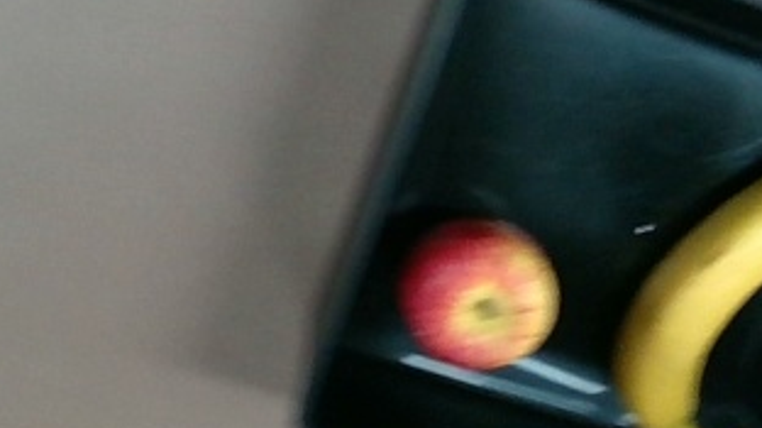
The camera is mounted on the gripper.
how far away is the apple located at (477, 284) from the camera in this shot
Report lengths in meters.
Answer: Roughly 0.438 m.
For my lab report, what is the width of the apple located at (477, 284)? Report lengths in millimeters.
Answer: Roughly 75 mm.
